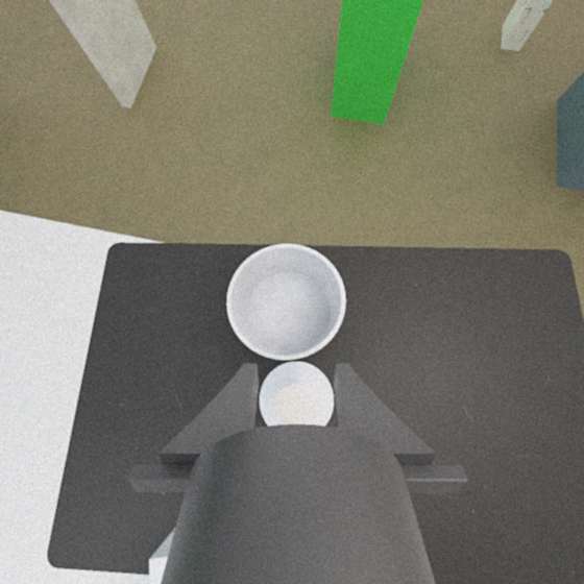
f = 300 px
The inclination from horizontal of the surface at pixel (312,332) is 0 degrees.
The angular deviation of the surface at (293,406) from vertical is 90 degrees.
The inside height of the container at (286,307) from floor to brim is 7 centimetres.
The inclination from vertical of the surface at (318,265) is 5 degrees.
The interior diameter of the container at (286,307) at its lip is 13 centimetres.
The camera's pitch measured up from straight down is 15 degrees.
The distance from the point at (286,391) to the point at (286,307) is 21 centimetres.
